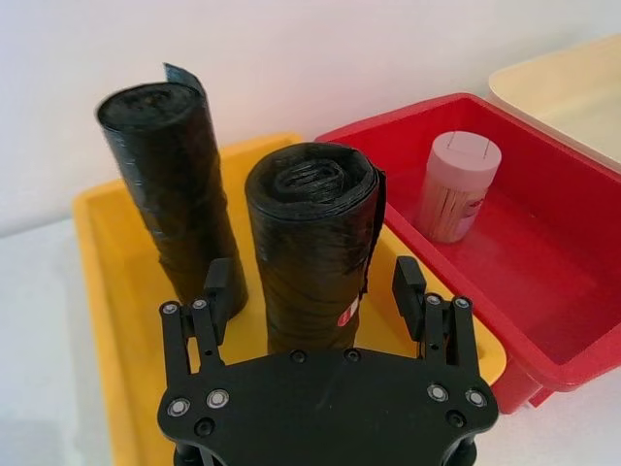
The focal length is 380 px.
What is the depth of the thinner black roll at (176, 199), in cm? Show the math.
Physical size ≈ 4.6 cm
Opposite edges: (141, 215), (222, 180)
Apparent size = √((222 - 141)² + (215 - 180)²) = 88 px
Depth = focal length · physical size / apparent size = 380 · 4.6 / 88 = 19.9 cm
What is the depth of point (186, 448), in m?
0.10
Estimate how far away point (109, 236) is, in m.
0.30
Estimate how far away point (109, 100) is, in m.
0.18
